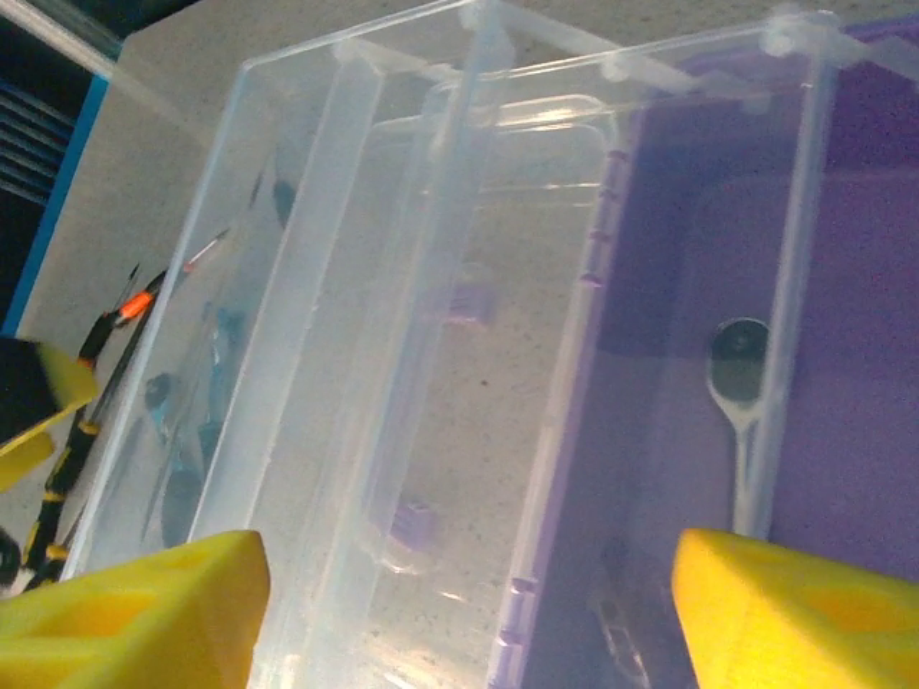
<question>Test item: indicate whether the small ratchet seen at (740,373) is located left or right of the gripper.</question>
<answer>Right, judging by the image.</answer>
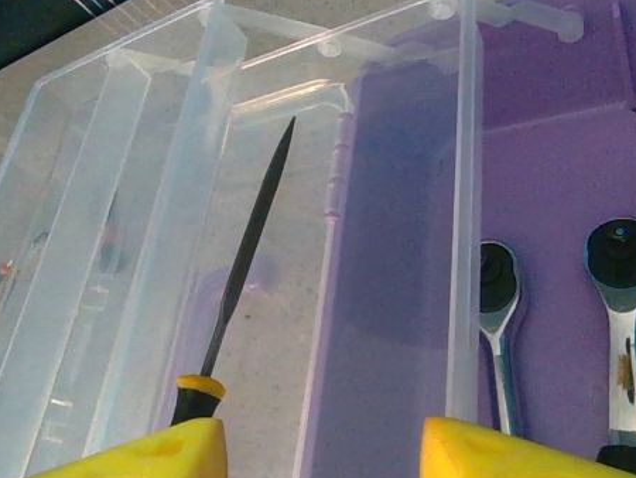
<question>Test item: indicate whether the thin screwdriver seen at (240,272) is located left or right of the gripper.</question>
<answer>Left, judging by the image.</answer>
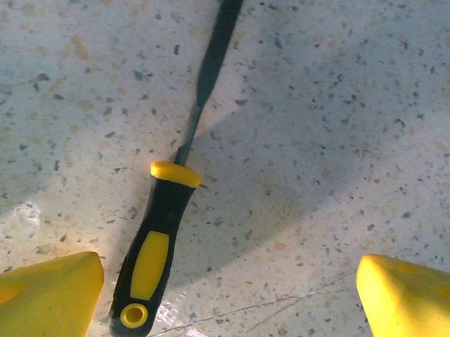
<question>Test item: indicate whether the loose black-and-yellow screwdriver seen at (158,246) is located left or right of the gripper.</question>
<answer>Left, judging by the image.</answer>
